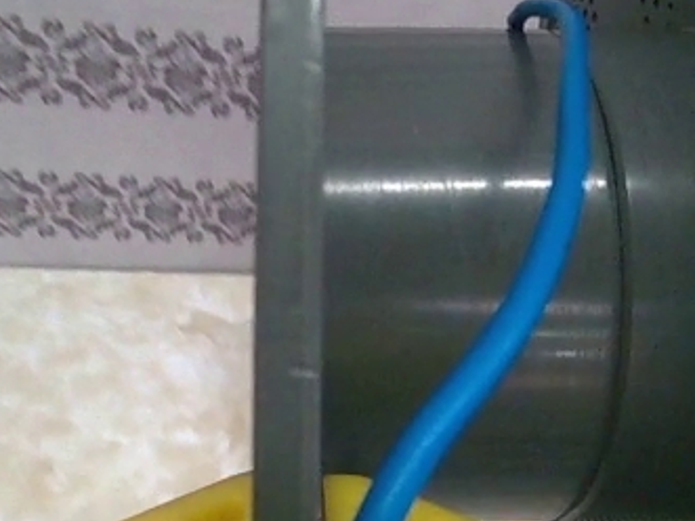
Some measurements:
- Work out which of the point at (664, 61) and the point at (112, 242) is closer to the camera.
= point at (664, 61)
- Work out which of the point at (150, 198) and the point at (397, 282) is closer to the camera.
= point at (397, 282)
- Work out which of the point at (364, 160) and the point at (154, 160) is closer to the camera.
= point at (364, 160)
